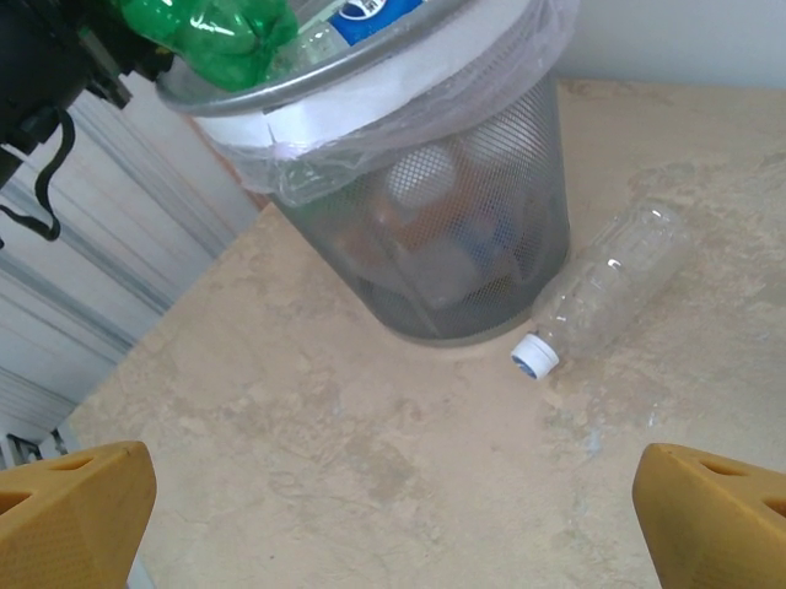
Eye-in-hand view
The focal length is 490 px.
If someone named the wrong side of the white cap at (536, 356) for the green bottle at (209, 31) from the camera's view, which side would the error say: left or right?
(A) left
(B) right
B
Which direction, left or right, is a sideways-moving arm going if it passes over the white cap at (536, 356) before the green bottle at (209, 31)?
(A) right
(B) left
B
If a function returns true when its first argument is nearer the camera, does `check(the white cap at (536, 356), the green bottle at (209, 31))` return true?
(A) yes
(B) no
B
